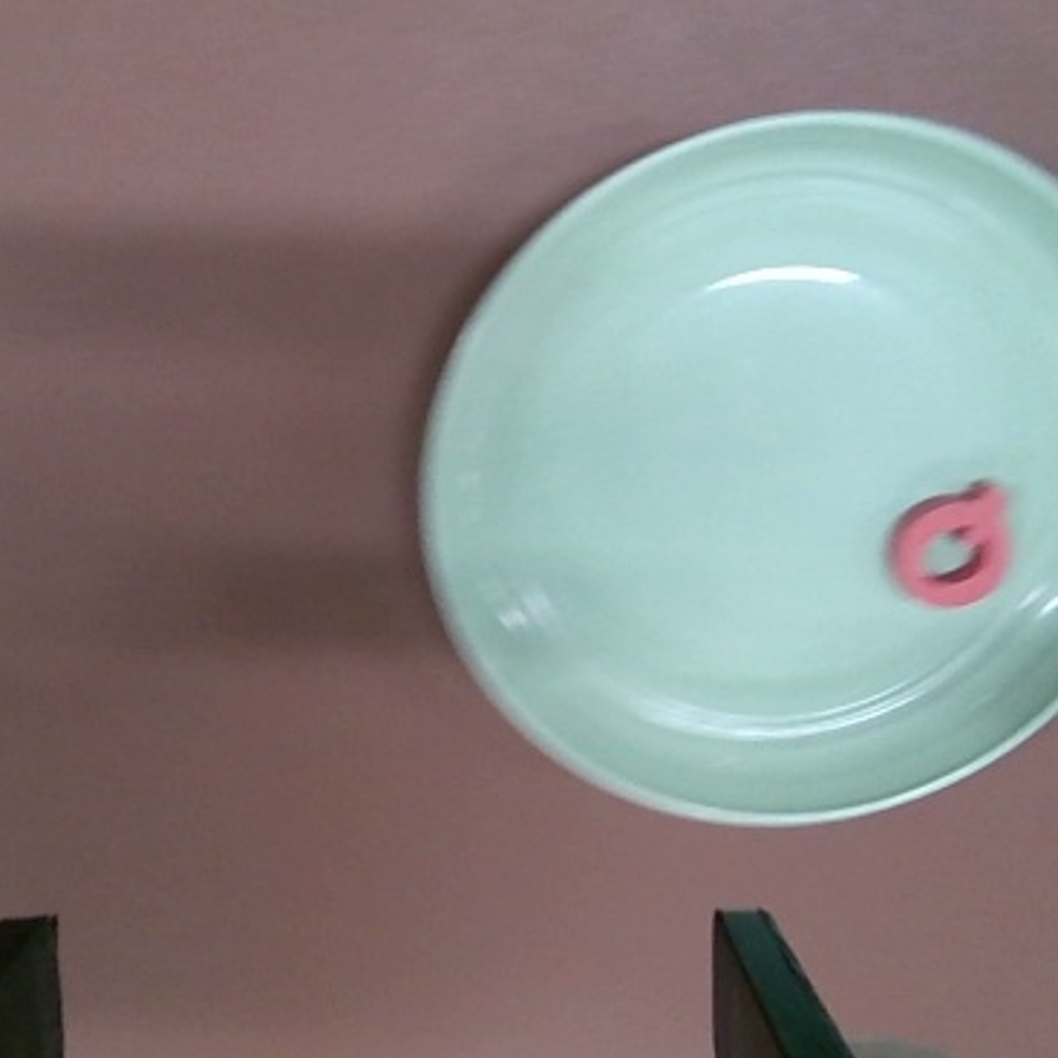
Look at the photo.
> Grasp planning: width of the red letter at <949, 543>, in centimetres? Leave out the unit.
3.3
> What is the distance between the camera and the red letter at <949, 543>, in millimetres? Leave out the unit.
319
